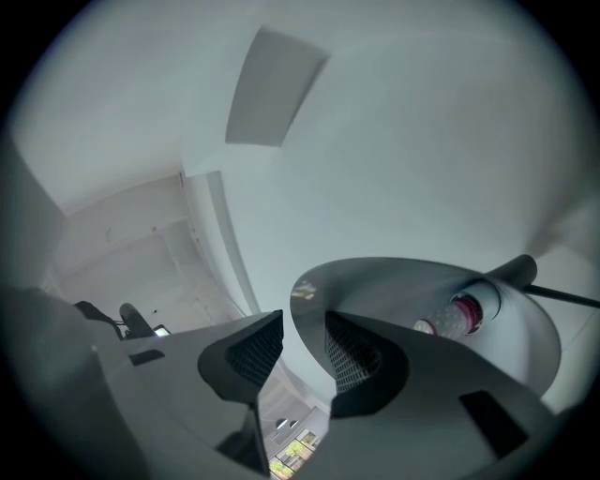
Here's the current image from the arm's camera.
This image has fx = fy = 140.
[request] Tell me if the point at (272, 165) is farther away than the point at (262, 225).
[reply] No
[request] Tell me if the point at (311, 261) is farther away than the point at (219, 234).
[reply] No
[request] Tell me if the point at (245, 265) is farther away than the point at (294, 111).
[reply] Yes
